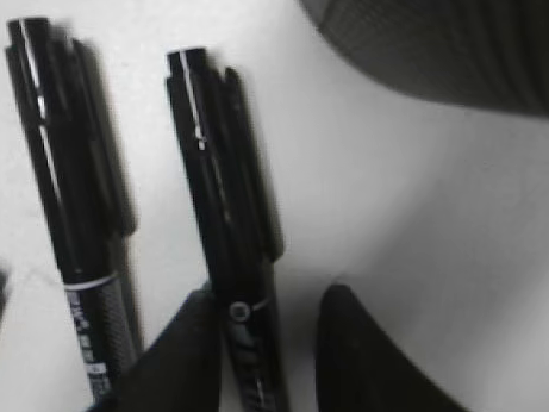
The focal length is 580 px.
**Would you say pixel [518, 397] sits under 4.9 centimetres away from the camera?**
no

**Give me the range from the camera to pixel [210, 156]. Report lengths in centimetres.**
9.7

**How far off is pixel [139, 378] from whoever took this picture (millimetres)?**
84

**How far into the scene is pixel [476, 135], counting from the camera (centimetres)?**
9.8

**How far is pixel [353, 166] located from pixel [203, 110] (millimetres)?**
27

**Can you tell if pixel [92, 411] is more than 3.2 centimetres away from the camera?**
yes

